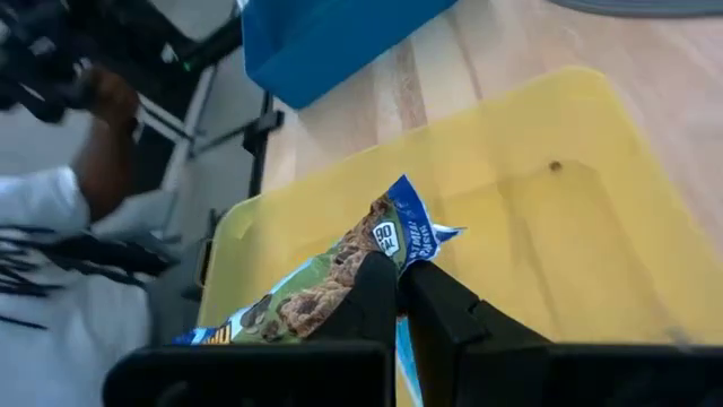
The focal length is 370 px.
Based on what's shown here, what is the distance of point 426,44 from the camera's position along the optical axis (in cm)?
34.6

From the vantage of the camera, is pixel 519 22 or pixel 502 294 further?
pixel 519 22

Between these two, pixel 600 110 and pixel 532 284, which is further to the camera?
pixel 600 110

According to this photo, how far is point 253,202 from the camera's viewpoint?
10.44 inches

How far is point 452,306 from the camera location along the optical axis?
0.071 meters

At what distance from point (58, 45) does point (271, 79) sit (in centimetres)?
33.2

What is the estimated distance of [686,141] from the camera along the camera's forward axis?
19.5cm

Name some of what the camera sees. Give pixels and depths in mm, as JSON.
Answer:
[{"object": "blue-wrapped granola bar", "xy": [338, 277], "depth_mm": 102}]

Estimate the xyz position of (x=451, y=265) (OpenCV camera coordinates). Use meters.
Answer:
(0.056, 0.038, 0.232)

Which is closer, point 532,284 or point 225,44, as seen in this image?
point 532,284

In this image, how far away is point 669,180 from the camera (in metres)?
0.191

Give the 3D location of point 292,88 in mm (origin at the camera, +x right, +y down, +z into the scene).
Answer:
(-73, -120, 377)

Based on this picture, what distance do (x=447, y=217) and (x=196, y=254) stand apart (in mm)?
204

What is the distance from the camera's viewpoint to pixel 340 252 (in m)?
0.107

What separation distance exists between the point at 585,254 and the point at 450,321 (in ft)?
0.544

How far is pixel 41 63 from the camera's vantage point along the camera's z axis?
0.455 meters

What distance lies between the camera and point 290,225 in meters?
0.287

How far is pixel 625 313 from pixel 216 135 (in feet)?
8.107
